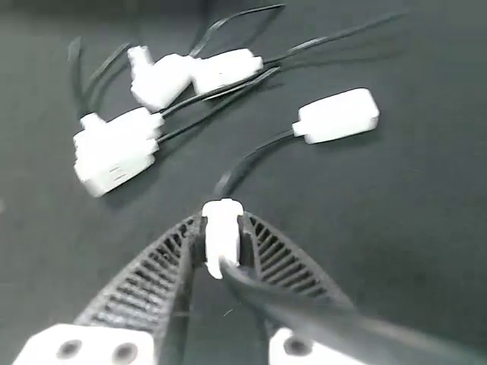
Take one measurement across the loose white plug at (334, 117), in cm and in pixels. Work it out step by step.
True size: about 3.3 cm
Endpoints: (329, 96), (340, 137)
Apparent size = sqrt((340 - 329)^2 + (137 - 96)^2) = 42 px
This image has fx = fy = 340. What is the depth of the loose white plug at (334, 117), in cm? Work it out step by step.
Distance from the camera = focal length * true size / apparent size = 340 * 3.3 / 42 = 26.7 cm
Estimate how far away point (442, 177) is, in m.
0.245
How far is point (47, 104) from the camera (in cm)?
34.3
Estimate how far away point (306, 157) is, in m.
0.270
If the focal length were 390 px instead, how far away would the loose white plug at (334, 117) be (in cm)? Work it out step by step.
Distance from the camera = focal length * true size / apparent size = 390 * 3.3 / 42 = 30.6 cm
